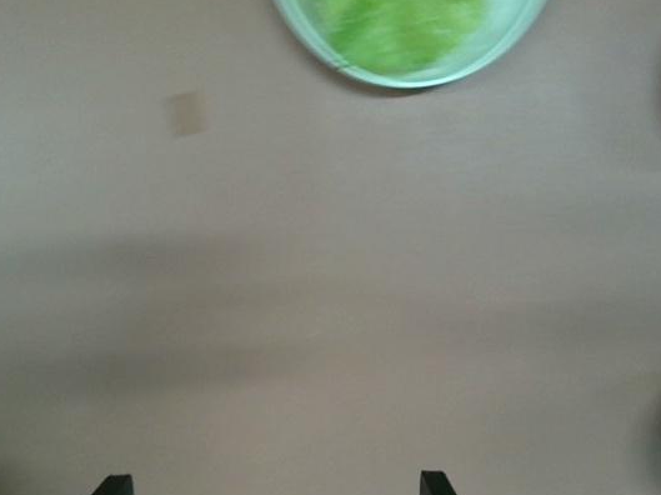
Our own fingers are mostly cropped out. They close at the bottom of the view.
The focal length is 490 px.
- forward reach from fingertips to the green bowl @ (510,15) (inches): 8
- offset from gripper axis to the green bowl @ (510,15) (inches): right by 6, then up by 10
